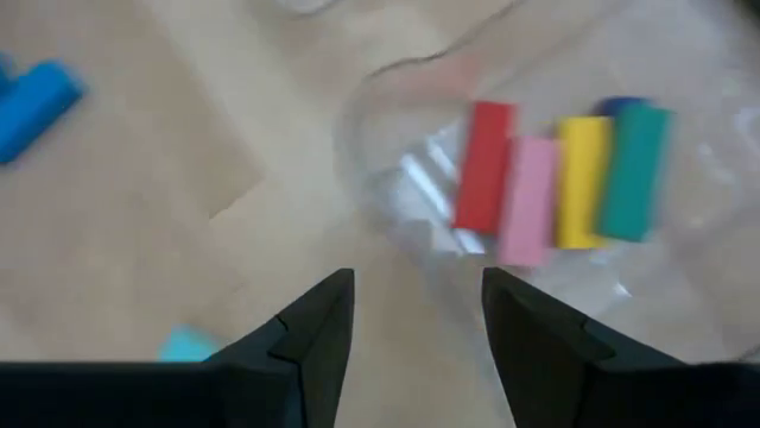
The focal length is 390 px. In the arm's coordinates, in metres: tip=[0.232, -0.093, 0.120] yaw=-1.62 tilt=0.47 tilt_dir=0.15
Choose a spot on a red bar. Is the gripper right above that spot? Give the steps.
Red bar: pixel (486, 164)
Where the gripper would land: (422, 267)
Error right in the image ≈ 0.037 m
Error up in the image ≈ 0.060 m
Image right, in the arm's axes = (cos(yaw), sin(yaw)) = (cos(-1.62), sin(-1.62)) = (-0.049, -0.999)
Image up, in the arm's axes = (-sin(yaw), cos(yaw)) = (0.999, -0.049)
Move = error right × image right + error up × image up = 0.037 × (-0.049, -0.999) + 0.060 × (0.999, -0.049) = (0.058, -0.040) m
Target = tip + move = (0.232, -0.093) + (0.058, -0.040) = (0.290, -0.133) m
Distance to move = √(0.058² + (-0.040)²) = 0.070 m
Lined up (within 0.02 m)? 0.070 ≥ 0.02, so no
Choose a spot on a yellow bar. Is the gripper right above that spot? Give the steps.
Yellow bar: pixel (582, 178)
Where the gripper would land: (422, 267)
Error right in the image ≈ 0.090 m
Error up in the image ≈ 0.050 m
Image right, in the arm's axes = (cos(yaw), sin(yaw)) = (cos(-1.62), sin(-1.62)) = (-0.049, -0.999)
Image up, in the arm's axes = (-sin(yaw), cos(yaw)) = (0.999, -0.049)
Move = error right × image right + error up × image up = 0.090 × (-0.049, -0.999) + 0.050 × (0.999, -0.049) = (0.046, -0.092) m
Target = tip + move = (0.232, -0.093) + (0.046, -0.092) = (0.278, -0.185) m
Distance to move = √(0.046² + (-0.092)²) = 0.103 m
Lined up (within 0.02 m)? 0.103 ≥ 0.02, so no
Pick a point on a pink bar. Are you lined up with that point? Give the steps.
Pink bar: pixel (531, 201)
Where the gripper would land: (422, 267)
Error right in the image ≈ 0.060 m
Error up in the image ≈ 0.037 m
Image right, in the arm's axes = (cos(yaw), sin(yaw)) = (cos(-1.62), sin(-1.62)) = (-0.049, -0.999)
Image up, in the arm's axes = (-sin(yaw), cos(yaw)) = (0.999, -0.049)
Move = error right × image right + error up × image up = 0.060 × (-0.049, -0.999) + 0.037 × (0.999, -0.049) = (0.034, -0.062) m
Target = tip + move = (0.232, -0.093) + (0.034, -0.062) = (0.266, -0.155) m
Distance to move = √(0.034² + (-0.062)²) = 0.071 m
Lined up (within 0.02 m)? 0.071 ≥ 0.02, so no
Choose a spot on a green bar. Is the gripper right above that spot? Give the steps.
Green bar: pixel (632, 169)
Where the gripper would land: (422, 267)
Error right in the image ≈ 0.113 m
Error up in the image ≈ 0.054 m
Image right, in the arm's axes = (cos(yaw), sin(yaw)) = (cos(-1.62), sin(-1.62)) = (-0.049, -0.999)
Image up, in the arm's axes = (-sin(yaw), cos(yaw)) = (0.999, -0.049)
Move = error right × image right + error up × image up = 0.113 × (-0.049, -0.999) + 0.054 × (0.999, -0.049) = (0.048, -0.116) m
Target = tip + move = (0.232, -0.093) + (0.048, -0.116) = (0.280, -0.209) m
Distance to move = √(0.048² + (-0.116)²) = 0.126 m
Lined up (within 0.02 m)? 0.126 ≥ 0.02, so no
